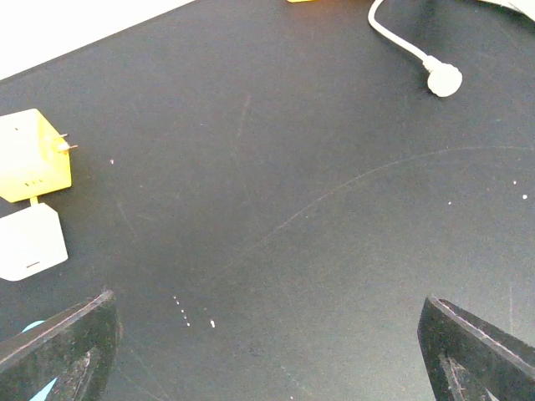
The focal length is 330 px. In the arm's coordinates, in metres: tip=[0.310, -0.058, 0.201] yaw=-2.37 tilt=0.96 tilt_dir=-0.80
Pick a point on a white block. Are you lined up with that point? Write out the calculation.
White block: pixel (29, 242)
Where the gripper would land if it went straight down: (271, 360)
Error right in the picture: about -0.210 m
Error up in the picture: about 0.088 m
Picture right, in the arm's axes = (cos(yaw), sin(yaw)) = (cos(-2.37), sin(-2.37)) = (-0.717, -0.697)
Picture up, in the arm's axes = (-sin(yaw), cos(yaw)) = (0.697, -0.717)
Move = error right * picture right + error up * picture up = -0.210 * (-0.717, -0.697) + 0.088 * (0.697, -0.717) = (0.212, 0.083) m
Target = tip + move = (0.310, -0.058) + (0.212, 0.083) = (0.522, 0.025) m
Distance to move = sqrt(0.212^2 + 0.083^2) = 0.228 m
Lined up (within 0.02 m)? 0.228 >= 0.02, so no
